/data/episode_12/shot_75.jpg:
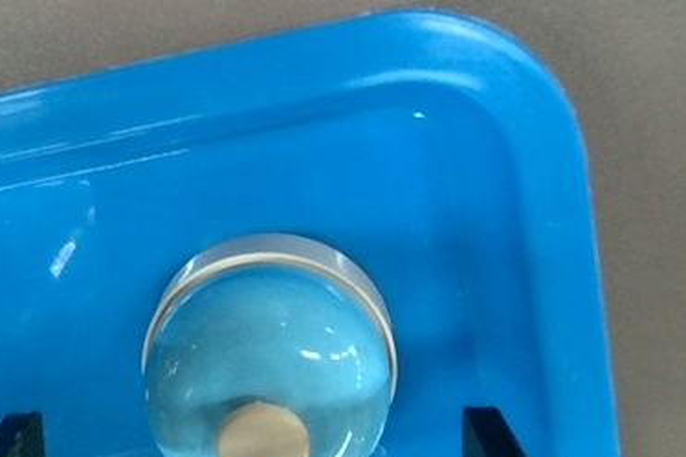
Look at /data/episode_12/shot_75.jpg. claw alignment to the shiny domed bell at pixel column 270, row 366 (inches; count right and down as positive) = [0.2, -0.7]
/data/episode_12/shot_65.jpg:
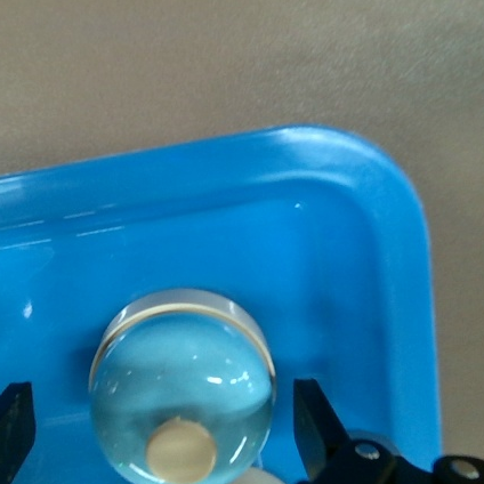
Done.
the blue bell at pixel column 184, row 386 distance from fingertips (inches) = 1.7
